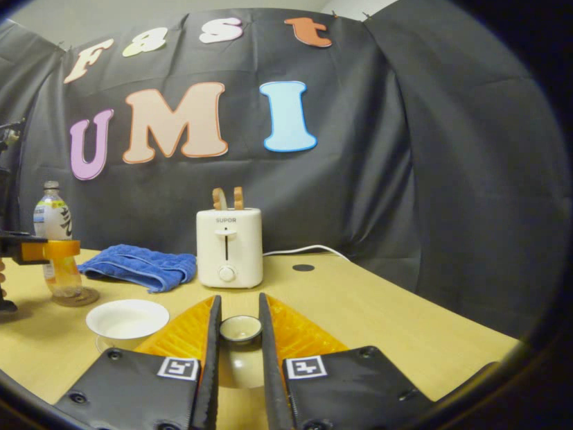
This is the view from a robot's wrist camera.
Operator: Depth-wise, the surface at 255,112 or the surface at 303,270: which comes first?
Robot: surface at 303,270
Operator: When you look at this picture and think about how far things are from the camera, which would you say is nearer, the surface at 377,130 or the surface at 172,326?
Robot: surface at 172,326
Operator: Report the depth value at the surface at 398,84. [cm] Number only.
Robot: 69.6
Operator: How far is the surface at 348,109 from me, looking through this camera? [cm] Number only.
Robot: 69.6
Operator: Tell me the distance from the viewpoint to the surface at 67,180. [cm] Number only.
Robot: 60.0
